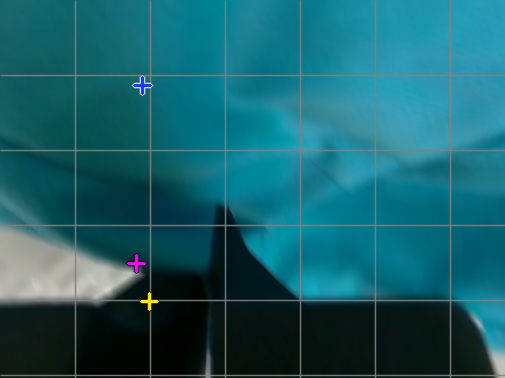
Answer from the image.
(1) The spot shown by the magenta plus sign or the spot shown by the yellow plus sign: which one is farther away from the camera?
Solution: Comparing how far the spot shown by the magenta plus sign and the spot shown by the yellow plus sign are from the camera, the farther is the spot shown by the magenta plus sign.
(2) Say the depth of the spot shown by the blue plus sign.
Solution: The depth of the spot shown by the blue plus sign is 8.7cm.
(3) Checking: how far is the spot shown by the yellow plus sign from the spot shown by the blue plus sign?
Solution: The estimated distance from the spot shown by the blue plus sign to the spot shown by the yellow plus sign is 4.0cm.
